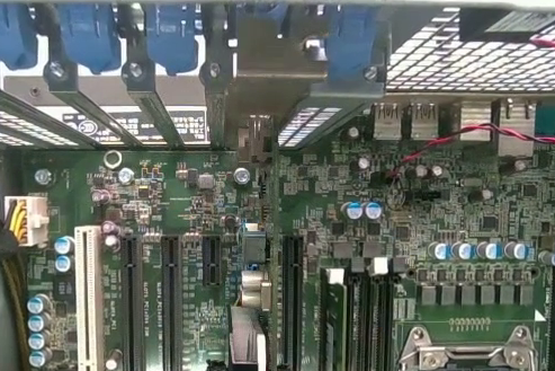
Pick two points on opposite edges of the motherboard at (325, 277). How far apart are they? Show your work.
Actual size: about 27.4 cm
Endpoints: (29, 252), (551, 297)
Size in pixels = sqrt((551 - 29)^2 + (297 - 252)^2) = 524 px
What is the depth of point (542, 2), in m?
0.08
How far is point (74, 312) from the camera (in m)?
0.23
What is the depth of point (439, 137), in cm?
21.7
